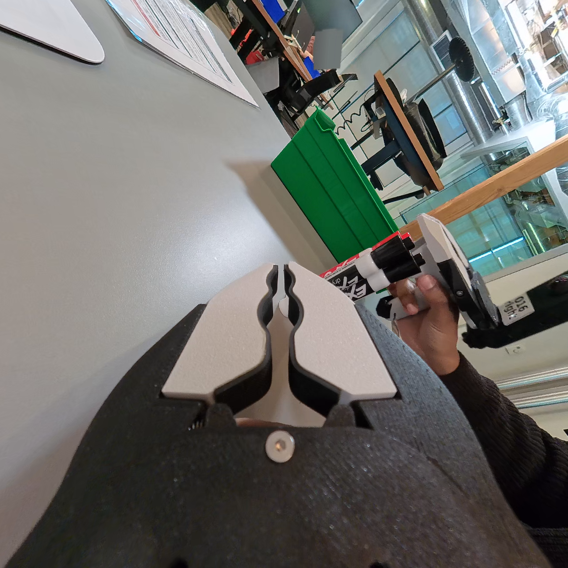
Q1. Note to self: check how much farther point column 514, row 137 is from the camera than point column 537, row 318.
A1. about 3.18 meters

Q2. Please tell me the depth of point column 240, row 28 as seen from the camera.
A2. about 2.30 meters

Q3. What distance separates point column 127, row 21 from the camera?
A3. about 0.24 meters

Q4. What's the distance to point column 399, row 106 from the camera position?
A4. about 1.32 meters

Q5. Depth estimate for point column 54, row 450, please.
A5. about 0.08 meters

